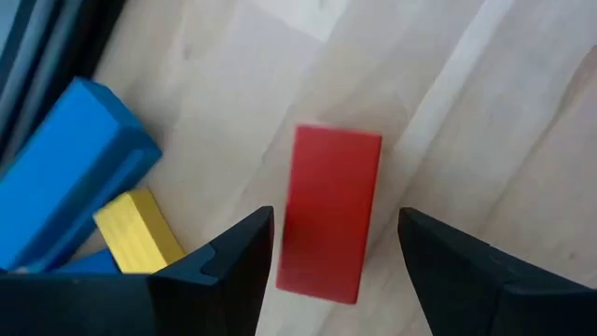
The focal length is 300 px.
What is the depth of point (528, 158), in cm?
11.7
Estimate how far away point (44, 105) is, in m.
0.14
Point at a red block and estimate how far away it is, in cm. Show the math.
Position in the image: (329, 213)
Endpoints: (315, 296), (340, 127)
Span in the image = sqrt((340 - 315)**2 + (296 - 127)**2) = 171 px
True span ~ 6.0 cm
Distance = focal length * true span / span in the image = 300 * 6.0 / 171 = 10.5 cm
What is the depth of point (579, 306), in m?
0.04
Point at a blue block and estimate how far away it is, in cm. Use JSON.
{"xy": [70, 168], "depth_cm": 12.4}
